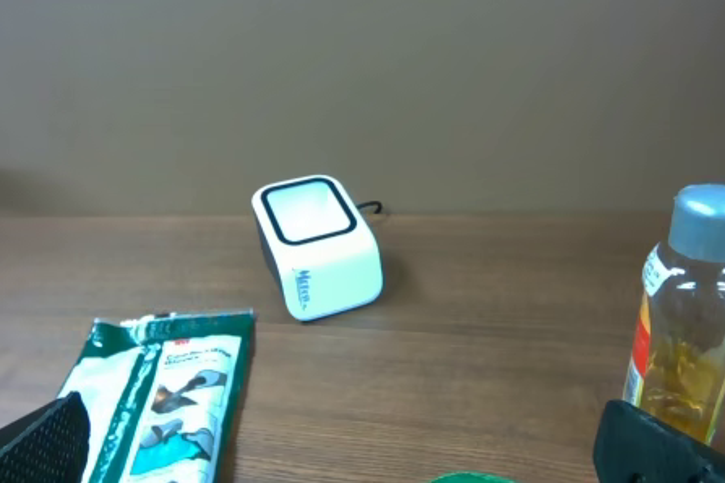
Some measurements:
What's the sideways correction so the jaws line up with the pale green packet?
left: 13.5 centimeters

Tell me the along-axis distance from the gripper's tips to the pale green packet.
23.7 centimeters

